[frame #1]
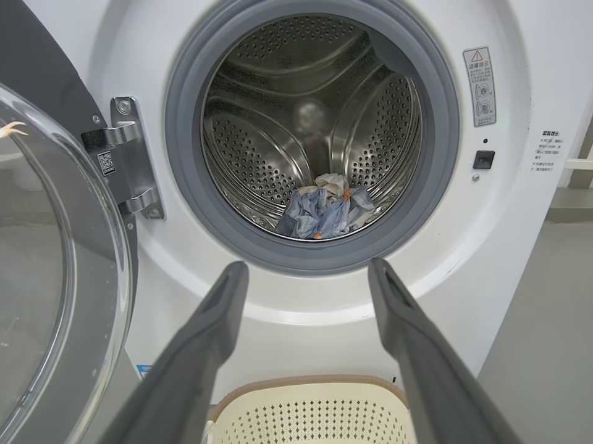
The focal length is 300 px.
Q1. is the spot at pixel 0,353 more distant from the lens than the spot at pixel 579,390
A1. no

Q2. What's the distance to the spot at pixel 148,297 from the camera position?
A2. 40.7 centimetres

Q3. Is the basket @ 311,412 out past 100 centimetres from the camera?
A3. no

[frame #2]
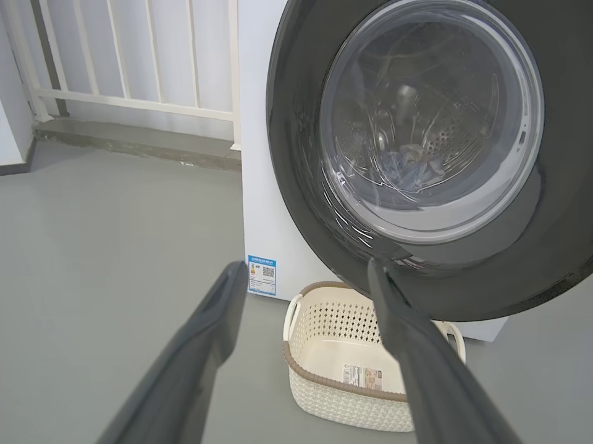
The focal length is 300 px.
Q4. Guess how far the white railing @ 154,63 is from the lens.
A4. 115.7 centimetres

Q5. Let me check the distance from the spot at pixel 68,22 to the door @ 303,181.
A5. 130.2 centimetres

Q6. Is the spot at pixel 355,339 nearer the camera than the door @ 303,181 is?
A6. no

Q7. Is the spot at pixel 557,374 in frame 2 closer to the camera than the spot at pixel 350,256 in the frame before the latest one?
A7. no

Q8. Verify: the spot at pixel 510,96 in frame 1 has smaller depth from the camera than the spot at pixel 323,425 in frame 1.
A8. yes

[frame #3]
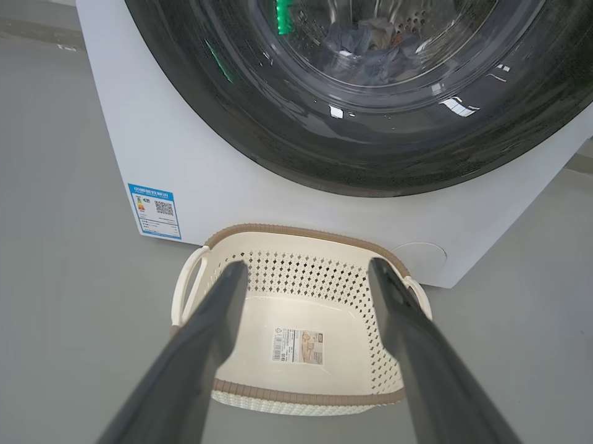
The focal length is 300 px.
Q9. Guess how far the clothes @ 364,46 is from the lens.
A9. 30.2 centimetres

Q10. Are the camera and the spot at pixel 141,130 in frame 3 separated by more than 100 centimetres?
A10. no

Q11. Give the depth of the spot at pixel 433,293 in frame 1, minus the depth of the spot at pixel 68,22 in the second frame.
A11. -74.8 centimetres

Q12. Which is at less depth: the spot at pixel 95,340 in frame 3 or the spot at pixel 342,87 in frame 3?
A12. the spot at pixel 342,87 in frame 3

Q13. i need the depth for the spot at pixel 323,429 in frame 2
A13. 48.7 centimetres

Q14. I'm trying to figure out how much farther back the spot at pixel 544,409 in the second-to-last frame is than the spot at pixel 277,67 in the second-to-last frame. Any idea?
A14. 9.0 centimetres

